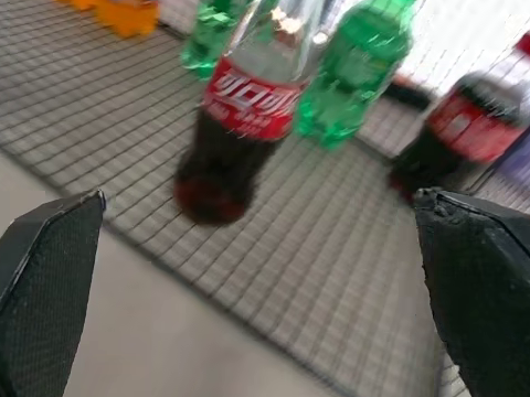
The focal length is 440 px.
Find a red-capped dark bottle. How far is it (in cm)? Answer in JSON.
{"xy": [490, 106], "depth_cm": 31.4}
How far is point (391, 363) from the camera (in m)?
0.244
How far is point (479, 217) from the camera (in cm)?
7.6
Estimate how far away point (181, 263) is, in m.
0.248
